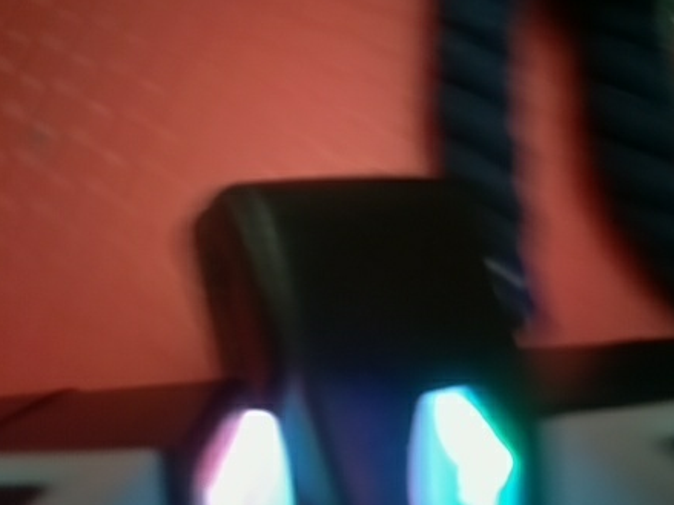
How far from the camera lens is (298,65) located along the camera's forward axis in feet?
0.334

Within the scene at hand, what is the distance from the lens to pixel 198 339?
0.096 metres

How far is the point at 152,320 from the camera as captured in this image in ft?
0.316

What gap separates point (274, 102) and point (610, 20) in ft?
0.231

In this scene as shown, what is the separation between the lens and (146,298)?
0.317 ft

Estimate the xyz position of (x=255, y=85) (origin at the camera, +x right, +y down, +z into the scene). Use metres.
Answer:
(-0.016, -0.033, 0.101)

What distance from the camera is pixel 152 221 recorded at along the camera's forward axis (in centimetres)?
9.8

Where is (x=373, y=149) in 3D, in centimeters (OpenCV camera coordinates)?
(0.7, -2.0, 10.1)

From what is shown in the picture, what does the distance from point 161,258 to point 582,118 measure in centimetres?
8.8

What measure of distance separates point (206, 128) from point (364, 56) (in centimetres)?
3.5

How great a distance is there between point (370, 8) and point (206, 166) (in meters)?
0.047

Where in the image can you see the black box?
(355, 310)

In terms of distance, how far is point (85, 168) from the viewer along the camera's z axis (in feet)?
0.323

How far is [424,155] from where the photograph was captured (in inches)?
3.95

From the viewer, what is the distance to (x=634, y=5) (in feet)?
0.312
